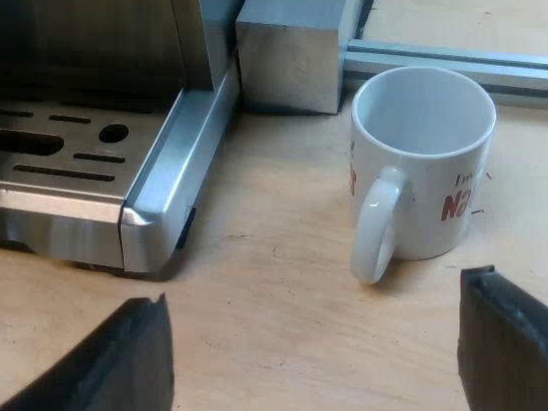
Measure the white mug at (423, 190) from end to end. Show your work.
Real size ≈ 12.0 cm
Opposite edges: (423, 67), (423, 258)
Size in pixels = 258 - 67 = 191 px
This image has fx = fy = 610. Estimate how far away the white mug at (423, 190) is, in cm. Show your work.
Distance = focal length × real size / size in pixels = 610 × 12.0 / 191 = 38.3 cm
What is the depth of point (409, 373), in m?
0.342
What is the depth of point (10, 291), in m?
0.388
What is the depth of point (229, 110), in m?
0.462
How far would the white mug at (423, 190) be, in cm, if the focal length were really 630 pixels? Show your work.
Distance = focal length × real size / size in pixels = 630 × 12.0 / 191 = 39.6 cm
